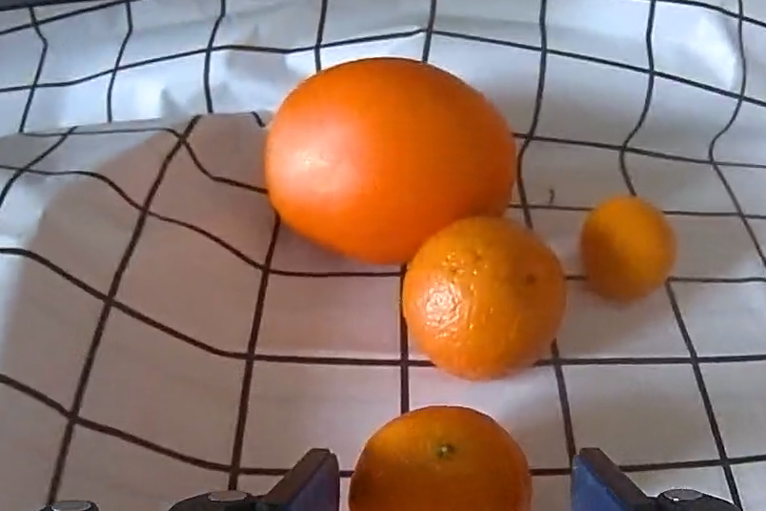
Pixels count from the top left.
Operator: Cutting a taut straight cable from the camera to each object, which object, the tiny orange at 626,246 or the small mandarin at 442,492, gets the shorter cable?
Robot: the small mandarin
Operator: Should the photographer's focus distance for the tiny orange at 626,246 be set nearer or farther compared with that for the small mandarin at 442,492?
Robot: farther
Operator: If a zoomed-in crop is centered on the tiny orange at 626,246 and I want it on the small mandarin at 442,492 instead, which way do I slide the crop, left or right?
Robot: left
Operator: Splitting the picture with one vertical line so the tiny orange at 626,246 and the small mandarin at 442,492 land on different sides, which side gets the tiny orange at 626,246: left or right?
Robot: right
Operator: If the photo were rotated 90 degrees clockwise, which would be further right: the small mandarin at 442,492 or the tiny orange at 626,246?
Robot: the tiny orange
